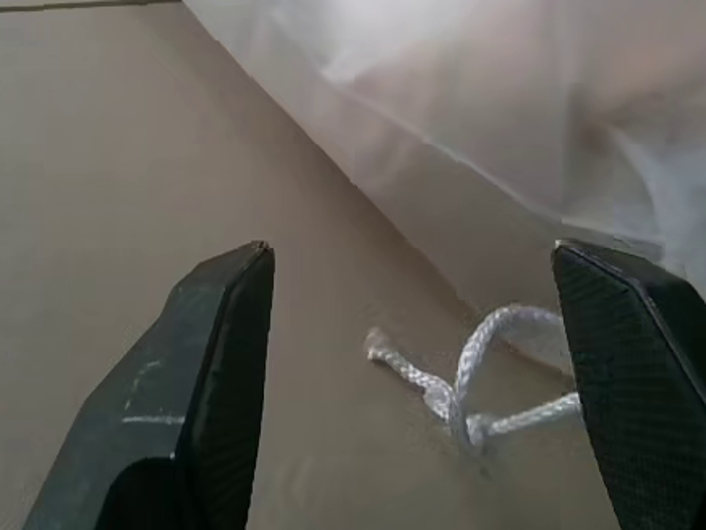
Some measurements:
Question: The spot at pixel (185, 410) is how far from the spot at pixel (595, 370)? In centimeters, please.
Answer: 5.5 cm

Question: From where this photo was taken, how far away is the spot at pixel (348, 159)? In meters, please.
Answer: 0.162 m

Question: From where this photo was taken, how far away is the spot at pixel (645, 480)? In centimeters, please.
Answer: 7.2 cm

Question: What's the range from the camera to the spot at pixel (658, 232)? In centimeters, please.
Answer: 13.5 cm

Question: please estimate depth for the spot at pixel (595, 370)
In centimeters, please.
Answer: 8.8 cm

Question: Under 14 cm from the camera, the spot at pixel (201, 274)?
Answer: yes

